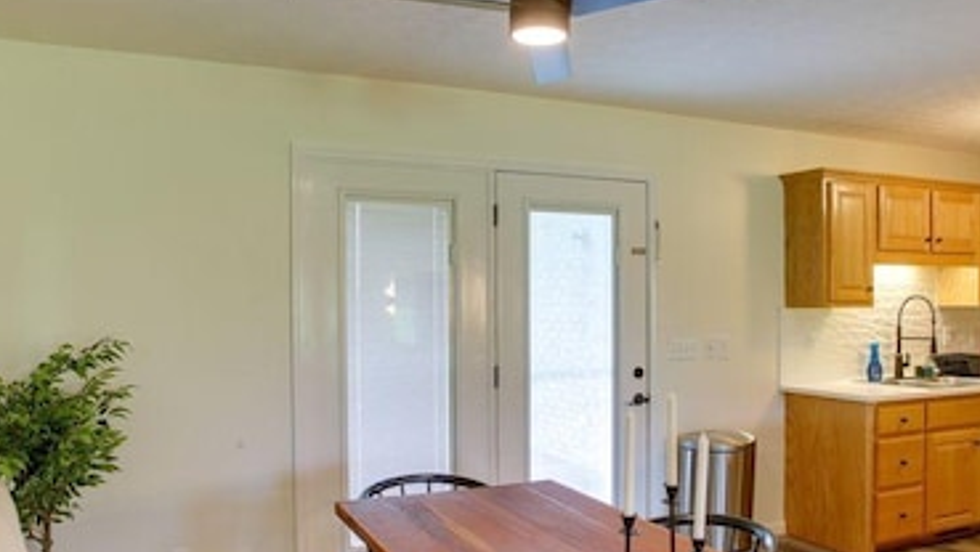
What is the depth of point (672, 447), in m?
1.734
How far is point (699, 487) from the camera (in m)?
1.540
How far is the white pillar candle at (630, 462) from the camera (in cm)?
168.1
